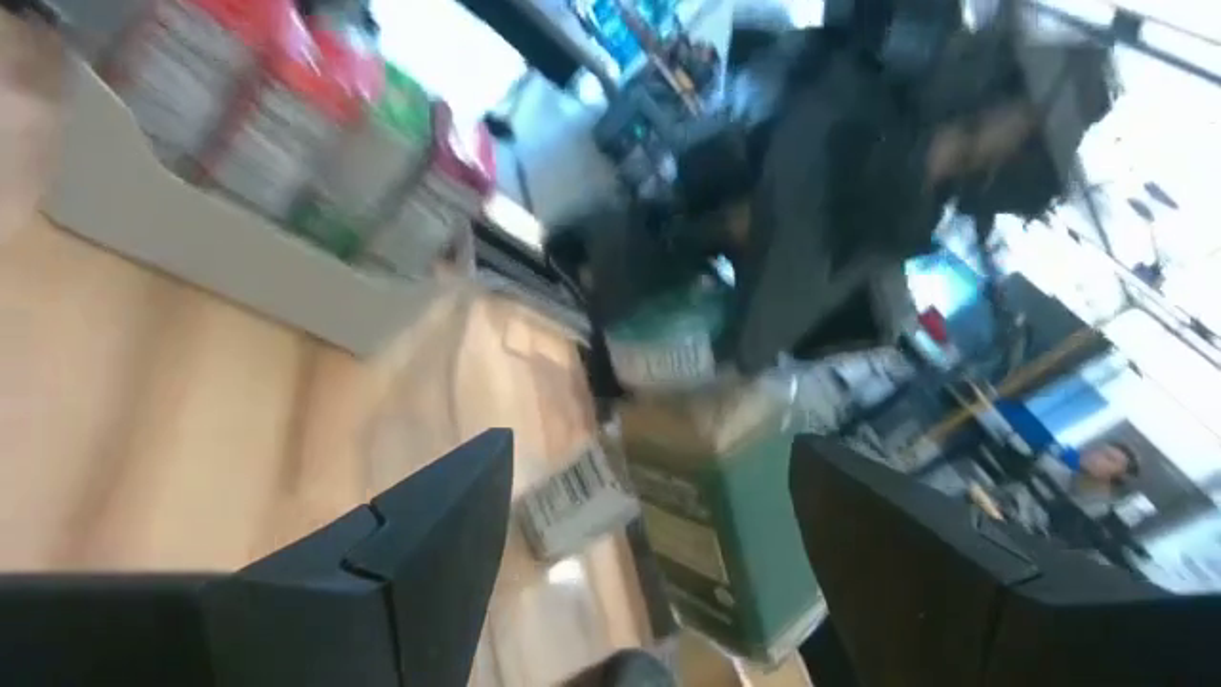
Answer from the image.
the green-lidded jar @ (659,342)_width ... 3.7 cm.
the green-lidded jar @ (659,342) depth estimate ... 18.4 cm.
